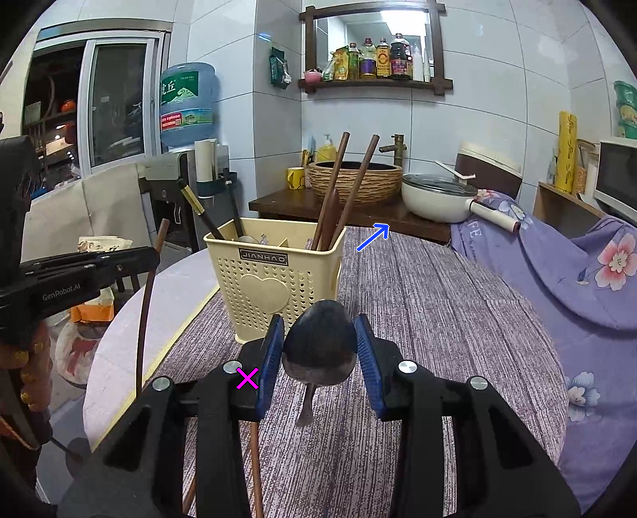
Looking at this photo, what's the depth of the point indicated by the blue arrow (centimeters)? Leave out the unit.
76.9

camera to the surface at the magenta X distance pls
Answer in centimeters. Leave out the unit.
7.5

